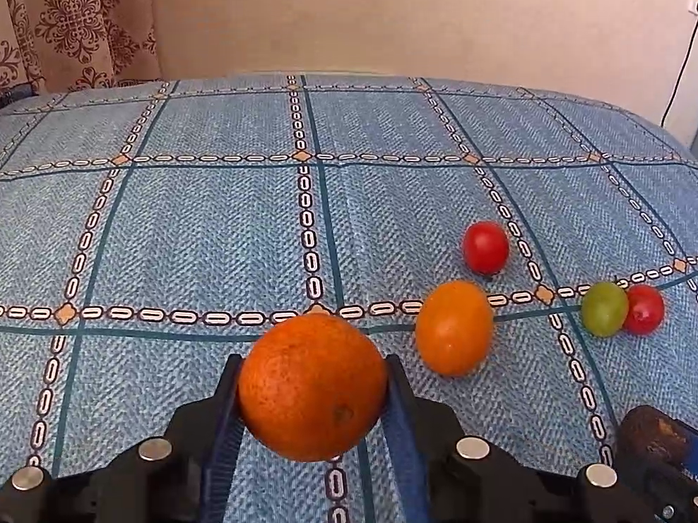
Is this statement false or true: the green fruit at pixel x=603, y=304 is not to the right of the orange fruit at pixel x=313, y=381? false
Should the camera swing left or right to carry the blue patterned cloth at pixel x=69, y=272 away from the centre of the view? right
